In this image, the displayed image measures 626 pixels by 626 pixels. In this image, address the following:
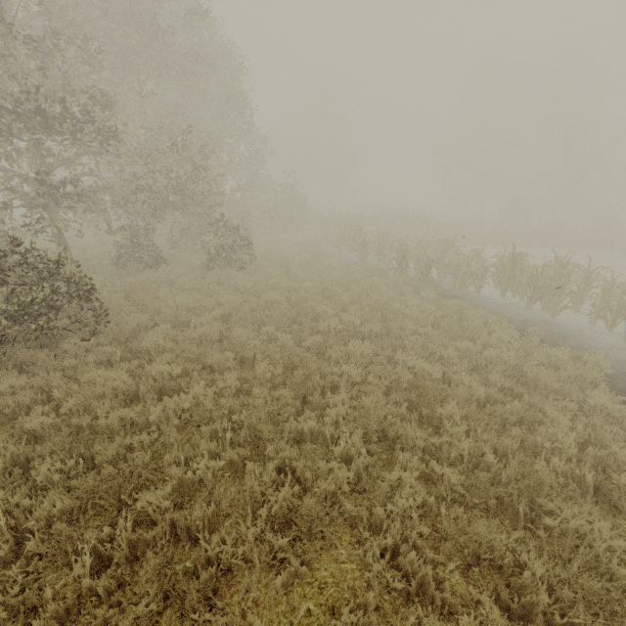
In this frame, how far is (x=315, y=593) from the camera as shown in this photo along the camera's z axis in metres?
3.13

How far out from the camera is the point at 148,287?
34.9 feet

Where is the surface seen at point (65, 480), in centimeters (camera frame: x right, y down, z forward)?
(-309, 209, 391)

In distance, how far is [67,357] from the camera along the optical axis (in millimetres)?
6441

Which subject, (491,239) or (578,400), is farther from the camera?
(491,239)

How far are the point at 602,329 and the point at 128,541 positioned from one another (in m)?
12.7

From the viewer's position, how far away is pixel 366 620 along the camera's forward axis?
271 centimetres

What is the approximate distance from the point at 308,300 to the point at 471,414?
18.6ft

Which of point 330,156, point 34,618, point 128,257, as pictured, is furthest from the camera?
point 330,156

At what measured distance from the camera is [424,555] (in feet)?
9.93

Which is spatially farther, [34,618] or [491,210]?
[491,210]

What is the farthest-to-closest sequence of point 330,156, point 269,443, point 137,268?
point 330,156
point 137,268
point 269,443

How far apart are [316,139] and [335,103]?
5.93 m

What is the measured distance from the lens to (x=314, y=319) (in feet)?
27.0

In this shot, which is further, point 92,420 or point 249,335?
point 249,335

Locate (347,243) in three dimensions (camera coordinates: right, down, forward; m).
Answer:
(2.12, -4.26, 19.08)

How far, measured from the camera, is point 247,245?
13.3 m

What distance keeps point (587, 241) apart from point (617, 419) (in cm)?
2326

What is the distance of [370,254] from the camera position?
19359 millimetres

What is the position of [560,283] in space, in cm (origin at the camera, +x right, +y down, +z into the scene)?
(757, -91, 955)

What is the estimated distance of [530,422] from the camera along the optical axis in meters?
5.38
